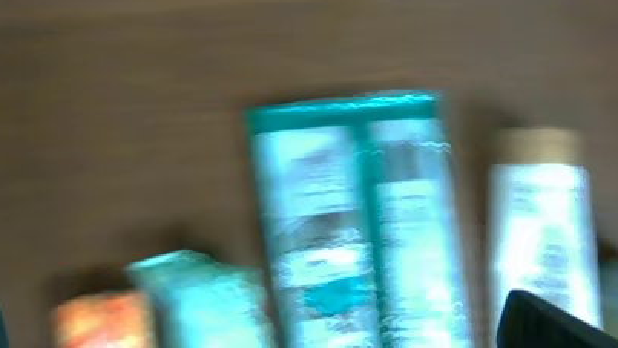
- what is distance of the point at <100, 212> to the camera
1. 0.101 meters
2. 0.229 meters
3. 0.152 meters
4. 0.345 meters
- 4. 0.345 meters
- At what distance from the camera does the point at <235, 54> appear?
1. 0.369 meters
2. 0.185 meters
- 1. 0.369 meters
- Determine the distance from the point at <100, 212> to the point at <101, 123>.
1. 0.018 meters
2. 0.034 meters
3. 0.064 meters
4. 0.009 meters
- 3. 0.064 meters
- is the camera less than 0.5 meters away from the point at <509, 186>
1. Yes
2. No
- 1. Yes
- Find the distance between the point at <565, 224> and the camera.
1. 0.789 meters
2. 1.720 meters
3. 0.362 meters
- 3. 0.362 meters
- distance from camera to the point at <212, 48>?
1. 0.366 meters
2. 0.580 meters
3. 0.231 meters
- 1. 0.366 meters
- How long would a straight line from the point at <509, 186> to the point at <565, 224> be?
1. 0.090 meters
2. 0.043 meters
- 2. 0.043 meters
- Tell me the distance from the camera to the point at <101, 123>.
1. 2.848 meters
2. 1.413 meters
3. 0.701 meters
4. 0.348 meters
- 4. 0.348 meters
